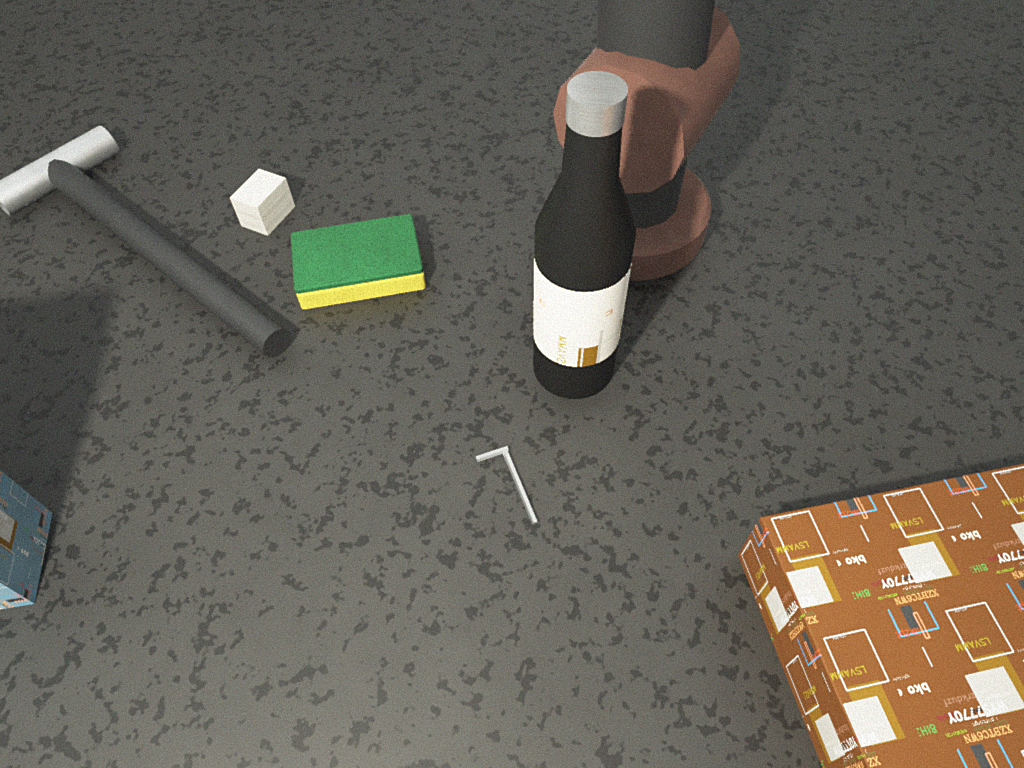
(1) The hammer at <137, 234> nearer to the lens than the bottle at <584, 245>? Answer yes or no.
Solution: no
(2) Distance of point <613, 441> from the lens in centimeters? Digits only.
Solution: 52.3
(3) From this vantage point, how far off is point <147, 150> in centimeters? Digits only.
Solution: 71.2
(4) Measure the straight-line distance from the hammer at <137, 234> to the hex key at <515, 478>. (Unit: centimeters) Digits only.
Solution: 37.3
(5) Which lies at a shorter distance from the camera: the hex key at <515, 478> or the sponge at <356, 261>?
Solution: hex key
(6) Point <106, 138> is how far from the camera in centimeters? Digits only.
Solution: 68.8
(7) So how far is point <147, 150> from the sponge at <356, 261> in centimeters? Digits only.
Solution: 28.1
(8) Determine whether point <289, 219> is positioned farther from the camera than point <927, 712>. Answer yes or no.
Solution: yes
